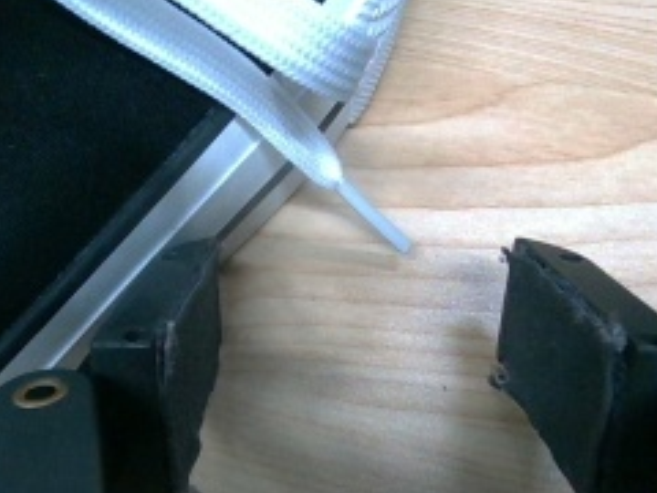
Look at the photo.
Measured from the camera, the surface at (392, 305) is 11.5cm away.
Comparing the surface at (496, 442) with the surface at (485, 204), the nearer to the camera is the surface at (496, 442).
Along the camera's viewing axis, the surface at (236, 179) is 10.3cm out.
Weighing the surface at (272, 78) against the surface at (324, 239) for camera distance, the nearer is the surface at (272, 78).
The distance of the surface at (272, 78) from the surface at (392, 305) is about 4.7cm.
